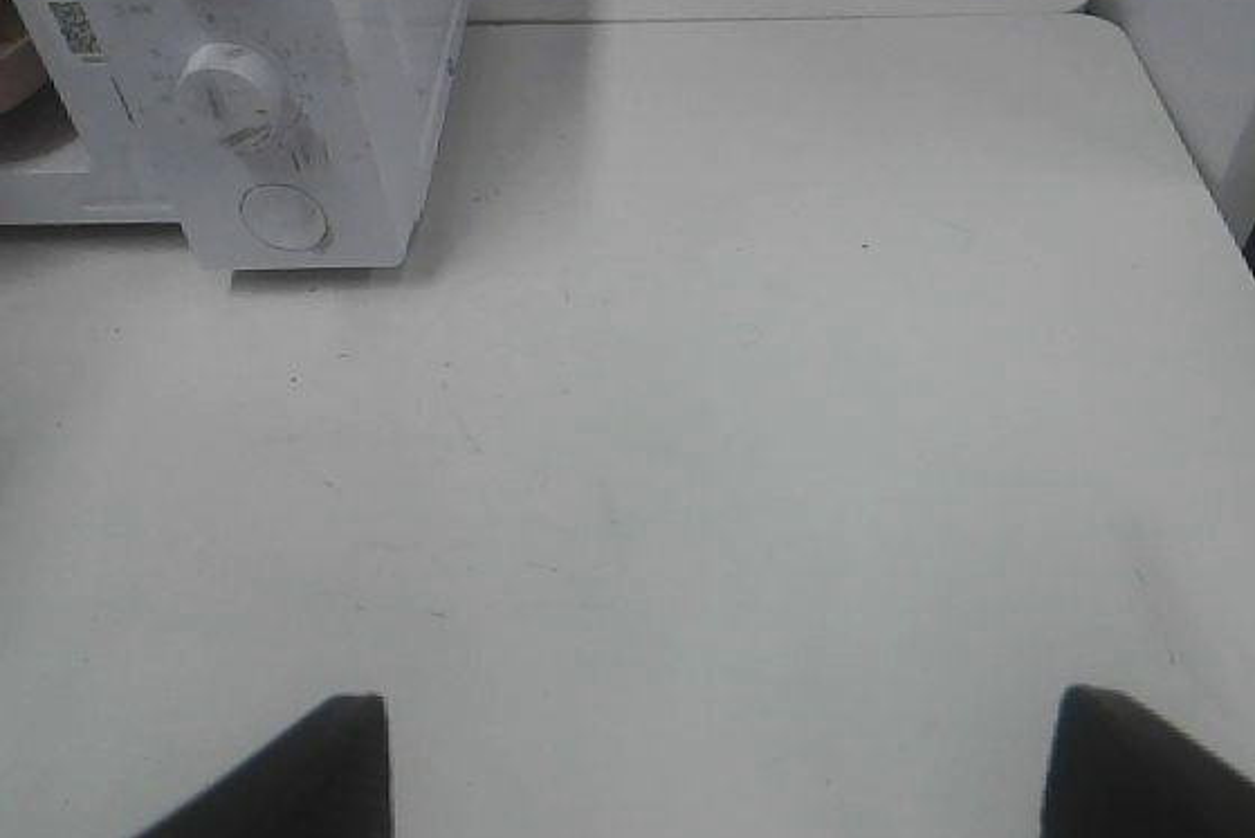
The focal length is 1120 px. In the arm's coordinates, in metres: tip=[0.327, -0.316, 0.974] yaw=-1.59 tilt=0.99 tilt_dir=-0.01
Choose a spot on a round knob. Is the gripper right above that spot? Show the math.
Round knob: pixel (232, 90)
Going straight down, the gripper lands: below the picture
Gap right in the picture ≈ -0.179 m
Gap up in the picture ≈ 0.326 m
Picture right, in the arm's axes = (cos(yaw), sin(yaw)) = (cos(-1.59), sin(-1.59)) = (-0.019, -1.000)
Picture up, in the arm's axes = (-sin(yaw), cos(yaw)) = (1.000, -0.019)
Move = gap right * picture right + gap up * picture up = -0.179 * (-0.019, -1.000) + 0.326 * (1.000, -0.019) = (0.329, 0.173) m
Target = tip + move = (0.327, -0.316) + (0.329, 0.173) = (0.656, -0.143) m
Length of the move = sqrt(0.329^2 + 0.173^2) = 0.372 m
Lined up (within 0.02 m)? 0.372 >= 0.02, so no
